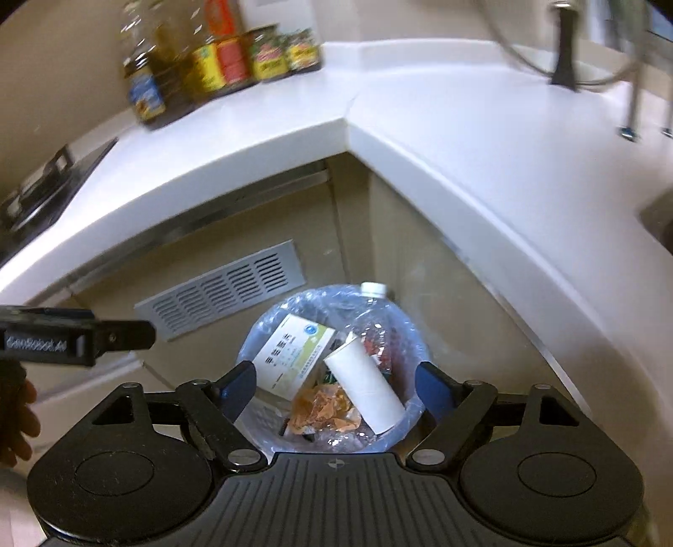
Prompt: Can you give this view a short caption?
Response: A two-fingered gripper reaches toward a kitchen corner with a white countertop and bottles and jars on it.

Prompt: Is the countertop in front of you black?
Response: No, the countertop is white.

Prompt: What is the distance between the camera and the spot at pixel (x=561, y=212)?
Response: The camera is 14 cm from the spot at pixel (x=561, y=212).

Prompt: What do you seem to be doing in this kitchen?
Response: I seem to be dropping rubbish into, or picking it out of, a lined bin below the counter.

